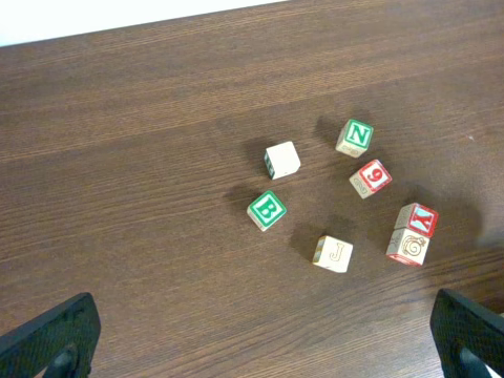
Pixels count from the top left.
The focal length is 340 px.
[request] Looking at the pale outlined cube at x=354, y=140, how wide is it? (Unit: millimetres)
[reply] 35 mm
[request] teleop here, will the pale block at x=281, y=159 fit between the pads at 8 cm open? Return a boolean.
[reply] true
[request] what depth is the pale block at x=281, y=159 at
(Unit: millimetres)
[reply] 377 mm
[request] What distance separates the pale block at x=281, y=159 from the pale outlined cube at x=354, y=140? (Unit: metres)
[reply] 0.089 m
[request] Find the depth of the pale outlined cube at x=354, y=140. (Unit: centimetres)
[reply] 39.3 cm
